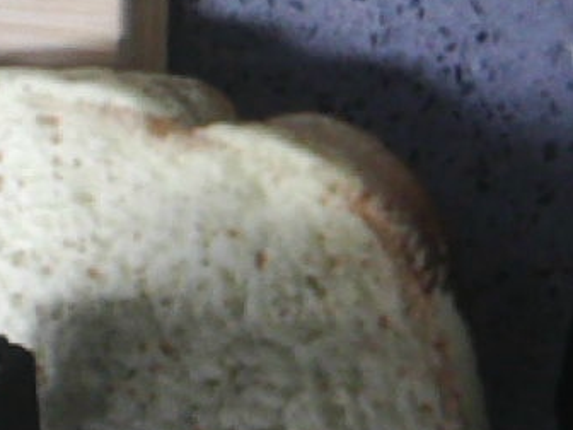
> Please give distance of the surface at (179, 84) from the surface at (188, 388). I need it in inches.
1.8
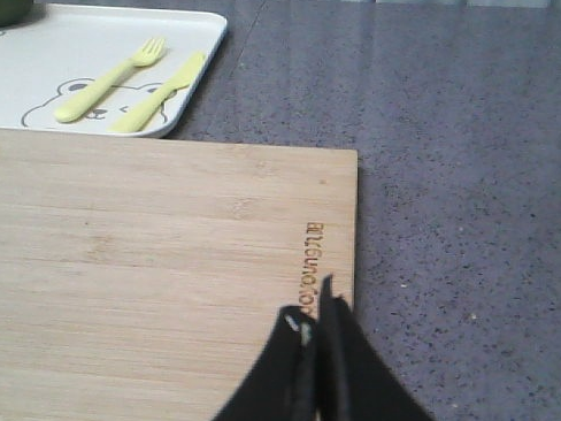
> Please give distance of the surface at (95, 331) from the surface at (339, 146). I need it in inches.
9.1
